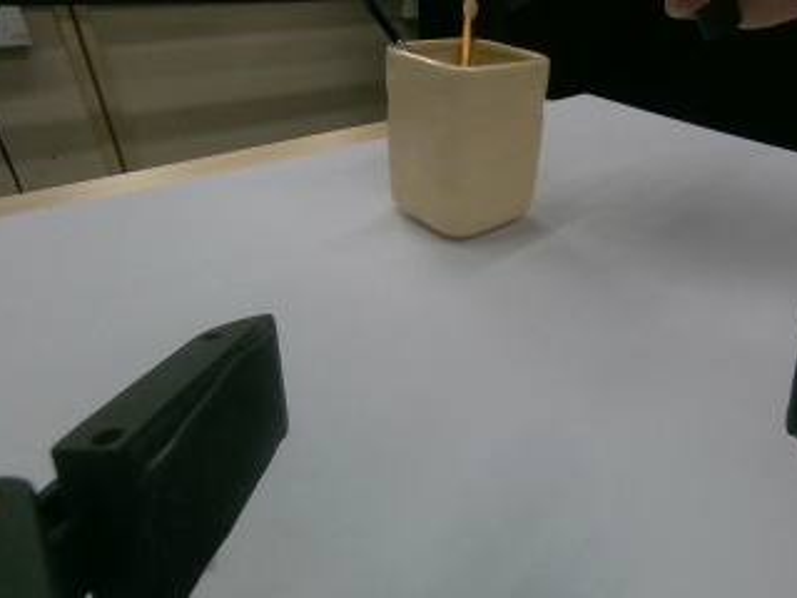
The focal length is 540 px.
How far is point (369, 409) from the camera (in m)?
0.230
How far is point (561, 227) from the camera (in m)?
0.387
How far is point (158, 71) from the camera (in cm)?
129.5
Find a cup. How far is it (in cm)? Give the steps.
Location: (464, 108)
Edges: (466, 66), (466, 235)
Span in pixels = 235 - 66 = 169 px
Actual span ~ 10.3 cm
Depth = focal length * actual span / span in pixels = 540 * 10.3 / 169 = 32.9 cm
